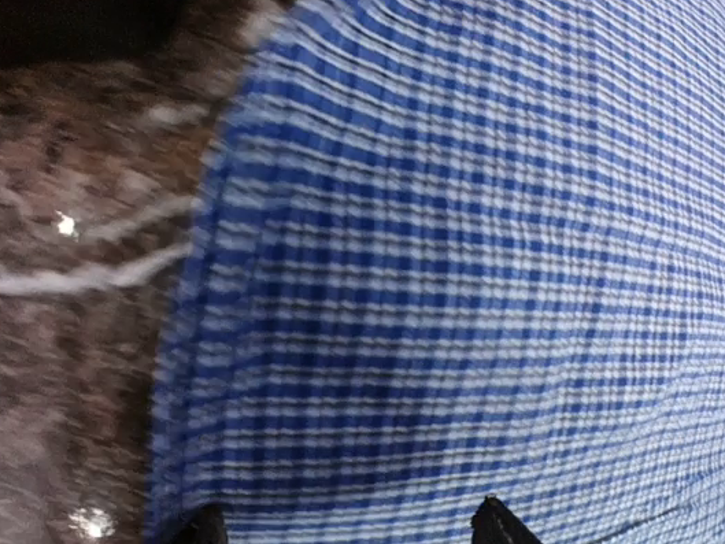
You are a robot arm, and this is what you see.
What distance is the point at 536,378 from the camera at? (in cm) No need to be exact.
12 centimetres

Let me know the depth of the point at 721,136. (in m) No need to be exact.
0.14 metres

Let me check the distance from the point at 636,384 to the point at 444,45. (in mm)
115 millimetres

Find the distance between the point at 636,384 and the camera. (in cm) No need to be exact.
13 centimetres

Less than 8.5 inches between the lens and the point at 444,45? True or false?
True

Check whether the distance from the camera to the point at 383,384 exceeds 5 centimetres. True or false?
True

